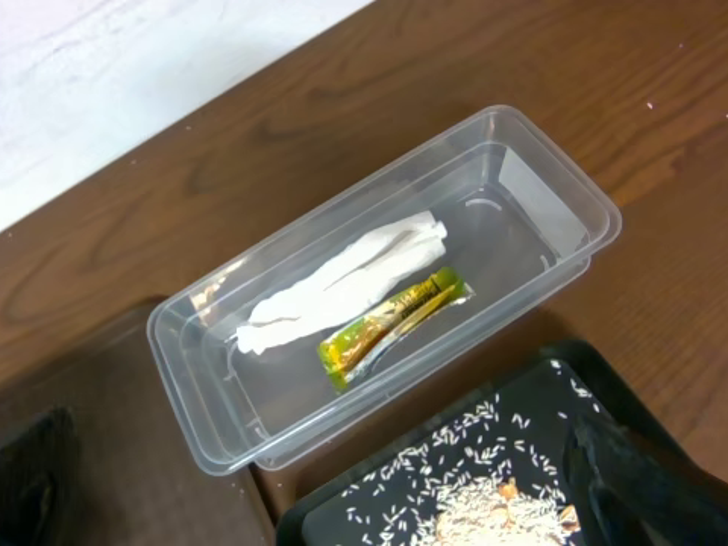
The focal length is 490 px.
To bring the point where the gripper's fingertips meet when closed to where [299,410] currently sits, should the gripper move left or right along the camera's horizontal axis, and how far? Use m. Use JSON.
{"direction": "left", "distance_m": 0.045}

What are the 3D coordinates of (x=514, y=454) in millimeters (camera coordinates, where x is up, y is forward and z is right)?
(-136, 380, 112)

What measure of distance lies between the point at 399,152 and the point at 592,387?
26.7cm

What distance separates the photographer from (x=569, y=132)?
1.561 feet

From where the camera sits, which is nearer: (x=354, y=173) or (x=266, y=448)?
(x=266, y=448)

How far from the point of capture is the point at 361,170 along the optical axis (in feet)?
1.597

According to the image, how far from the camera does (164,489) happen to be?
40.2cm

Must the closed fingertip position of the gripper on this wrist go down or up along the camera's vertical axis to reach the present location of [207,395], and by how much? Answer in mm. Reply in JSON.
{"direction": "down", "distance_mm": 57}

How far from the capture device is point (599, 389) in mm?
390

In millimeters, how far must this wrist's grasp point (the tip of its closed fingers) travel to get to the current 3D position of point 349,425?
323

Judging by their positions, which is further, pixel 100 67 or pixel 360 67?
pixel 360 67

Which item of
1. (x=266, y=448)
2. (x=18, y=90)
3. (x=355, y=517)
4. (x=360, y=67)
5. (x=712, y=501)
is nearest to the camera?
(x=712, y=501)

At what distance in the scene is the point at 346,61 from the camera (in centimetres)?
53.7

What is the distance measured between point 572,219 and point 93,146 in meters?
0.468

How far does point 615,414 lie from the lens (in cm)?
38.1

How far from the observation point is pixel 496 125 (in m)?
0.382

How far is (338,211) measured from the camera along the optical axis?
390mm

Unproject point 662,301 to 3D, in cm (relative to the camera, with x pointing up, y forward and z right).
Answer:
(-2.2, 41.3, 23.5)

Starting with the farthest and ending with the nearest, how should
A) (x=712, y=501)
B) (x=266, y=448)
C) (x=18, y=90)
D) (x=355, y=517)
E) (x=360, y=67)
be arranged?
(x=360, y=67)
(x=18, y=90)
(x=355, y=517)
(x=266, y=448)
(x=712, y=501)

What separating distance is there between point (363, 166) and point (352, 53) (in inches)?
5.69

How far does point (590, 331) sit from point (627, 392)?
5.2cm

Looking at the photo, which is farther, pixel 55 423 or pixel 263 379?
pixel 263 379

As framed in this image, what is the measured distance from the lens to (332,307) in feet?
1.356

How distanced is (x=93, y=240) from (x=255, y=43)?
27.4 centimetres

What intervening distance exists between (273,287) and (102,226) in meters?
0.229

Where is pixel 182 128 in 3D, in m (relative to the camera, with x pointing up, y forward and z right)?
(0.163, 0.534, -0.204)

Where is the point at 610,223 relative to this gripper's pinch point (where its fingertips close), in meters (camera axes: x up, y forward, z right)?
(0.066, 0.232, 0.164)
